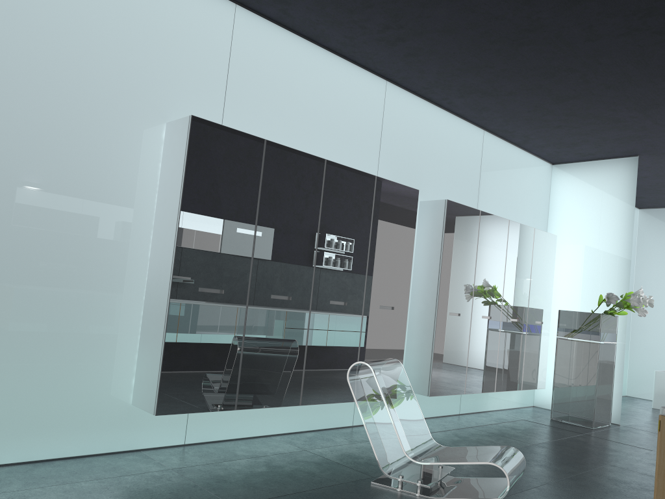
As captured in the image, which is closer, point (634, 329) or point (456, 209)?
point (456, 209)

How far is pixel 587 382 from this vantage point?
7.52 m

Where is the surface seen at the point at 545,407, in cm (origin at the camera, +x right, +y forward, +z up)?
(322, 869, -220)

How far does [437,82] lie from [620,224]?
12.5 feet

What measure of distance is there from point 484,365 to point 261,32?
461 centimetres

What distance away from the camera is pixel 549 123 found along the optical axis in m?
7.21

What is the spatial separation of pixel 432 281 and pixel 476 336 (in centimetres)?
102

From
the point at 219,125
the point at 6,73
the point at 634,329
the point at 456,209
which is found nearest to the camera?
the point at 6,73

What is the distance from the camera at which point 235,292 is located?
4577 millimetres

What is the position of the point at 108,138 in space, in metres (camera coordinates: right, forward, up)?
(-1.65, 4.26, 0.92)

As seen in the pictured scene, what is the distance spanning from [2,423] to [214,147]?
2.41 meters

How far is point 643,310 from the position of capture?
23.9ft

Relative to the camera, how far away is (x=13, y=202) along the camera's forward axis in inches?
151

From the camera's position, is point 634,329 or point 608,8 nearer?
point 608,8

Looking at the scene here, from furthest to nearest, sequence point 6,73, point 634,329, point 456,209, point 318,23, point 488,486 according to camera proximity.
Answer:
point 634,329 > point 456,209 > point 318,23 > point 488,486 > point 6,73

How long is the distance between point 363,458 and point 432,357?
182 cm

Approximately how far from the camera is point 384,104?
249 inches

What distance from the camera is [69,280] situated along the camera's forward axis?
409 centimetres

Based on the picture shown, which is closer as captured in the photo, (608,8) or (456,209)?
(608,8)

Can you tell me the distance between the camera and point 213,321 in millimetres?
4445

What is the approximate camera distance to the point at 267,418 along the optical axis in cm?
533

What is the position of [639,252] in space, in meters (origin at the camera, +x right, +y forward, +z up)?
(6.18, 11.60, 0.19)

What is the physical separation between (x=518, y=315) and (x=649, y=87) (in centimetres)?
316
